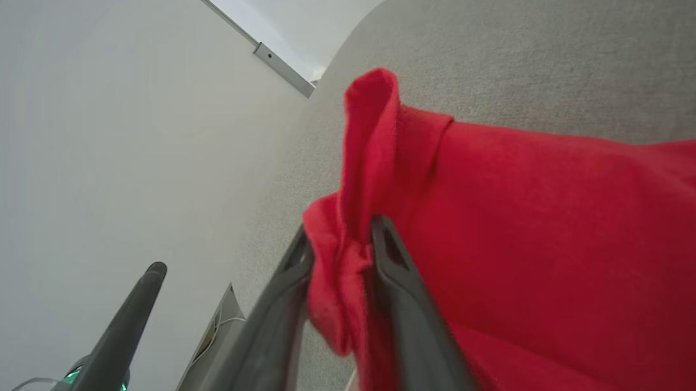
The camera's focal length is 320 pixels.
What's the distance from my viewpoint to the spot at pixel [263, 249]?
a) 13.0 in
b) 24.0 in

a) 13.0 in

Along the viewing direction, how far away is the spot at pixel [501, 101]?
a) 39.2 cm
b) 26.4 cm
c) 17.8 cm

c) 17.8 cm

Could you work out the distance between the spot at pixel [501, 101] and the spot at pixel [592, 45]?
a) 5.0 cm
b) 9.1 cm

a) 5.0 cm

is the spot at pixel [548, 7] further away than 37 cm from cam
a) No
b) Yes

a) No

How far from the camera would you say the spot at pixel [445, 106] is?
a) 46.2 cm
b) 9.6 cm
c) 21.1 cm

c) 21.1 cm

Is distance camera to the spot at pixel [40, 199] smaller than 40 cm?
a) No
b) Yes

a) No

